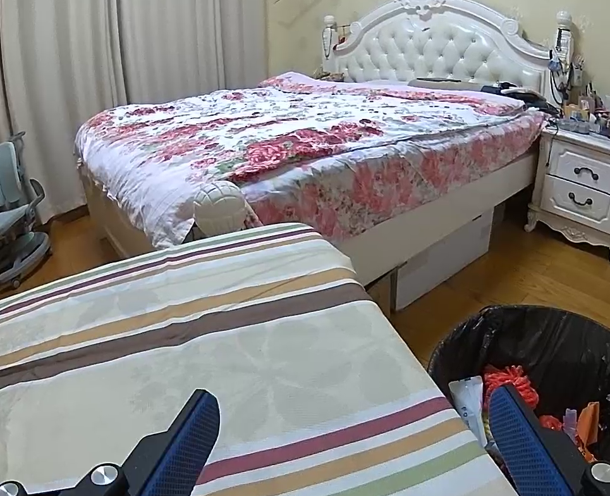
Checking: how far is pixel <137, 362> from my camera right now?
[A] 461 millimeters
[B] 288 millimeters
B
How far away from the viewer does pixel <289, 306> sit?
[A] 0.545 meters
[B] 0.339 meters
B
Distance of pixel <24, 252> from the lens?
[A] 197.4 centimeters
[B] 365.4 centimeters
A
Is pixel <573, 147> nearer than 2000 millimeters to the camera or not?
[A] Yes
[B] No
A
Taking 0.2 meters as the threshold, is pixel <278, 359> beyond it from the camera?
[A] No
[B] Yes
B
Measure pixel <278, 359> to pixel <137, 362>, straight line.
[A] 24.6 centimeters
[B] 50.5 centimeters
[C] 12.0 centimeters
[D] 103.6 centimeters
C
